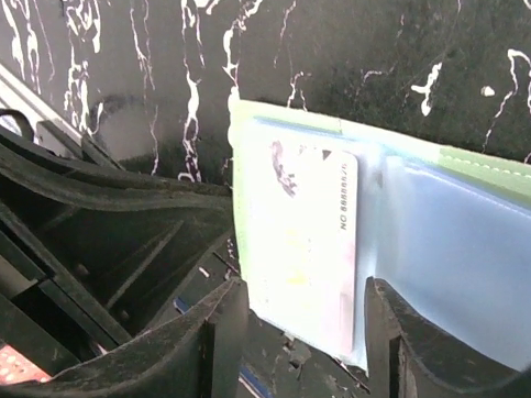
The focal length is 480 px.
**Question:** With 5 in more along my pointing direction, would I still be short of the pale printed credit card at x=299, y=183?
Options: No | Yes
**Answer:** No

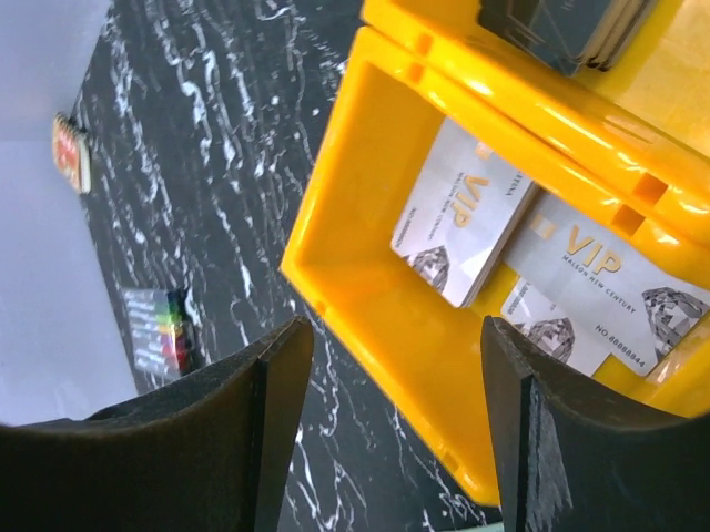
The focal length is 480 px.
**Question:** With 8 in more along my pointing direction, would I still be short of the pale printed credit card at x=472, y=193?
Options: No | Yes
**Answer:** No

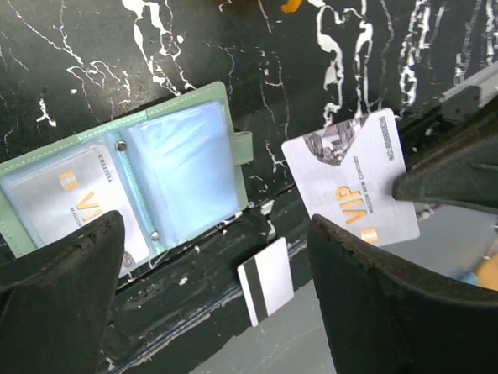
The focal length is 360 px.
**Question:** With 1 in more along my pointing direction, would I still be short of the pale printed credit card at x=65, y=193?
Options: Yes | No
**Answer:** Yes

